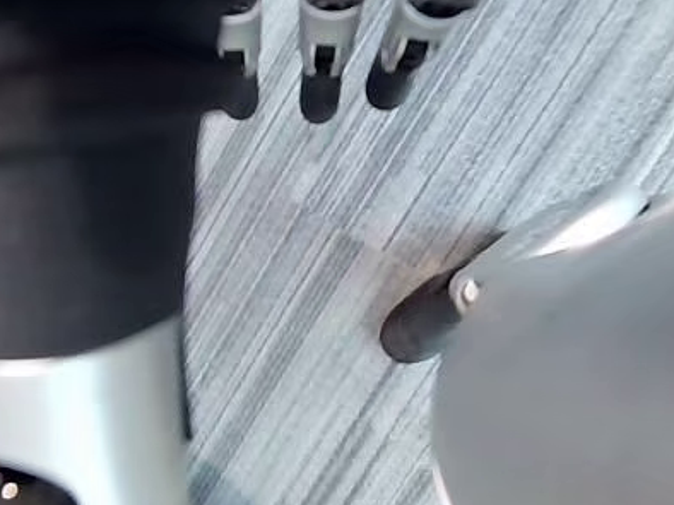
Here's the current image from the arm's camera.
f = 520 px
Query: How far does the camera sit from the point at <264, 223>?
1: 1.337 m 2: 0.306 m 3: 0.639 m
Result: 3: 0.639 m
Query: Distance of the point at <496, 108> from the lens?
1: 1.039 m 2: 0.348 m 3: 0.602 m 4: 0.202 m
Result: 3: 0.602 m
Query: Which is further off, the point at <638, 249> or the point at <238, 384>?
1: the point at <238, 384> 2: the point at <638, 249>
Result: 1: the point at <238, 384>
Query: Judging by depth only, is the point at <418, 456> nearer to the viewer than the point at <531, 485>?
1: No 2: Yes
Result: 1: No
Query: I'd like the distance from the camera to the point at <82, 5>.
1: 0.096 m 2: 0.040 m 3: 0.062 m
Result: 2: 0.040 m
